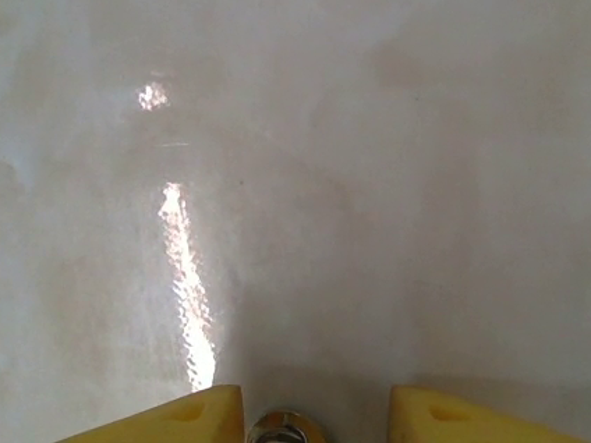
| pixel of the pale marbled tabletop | (314, 145) |
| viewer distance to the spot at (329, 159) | 93 mm. |
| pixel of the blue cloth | Not found. |
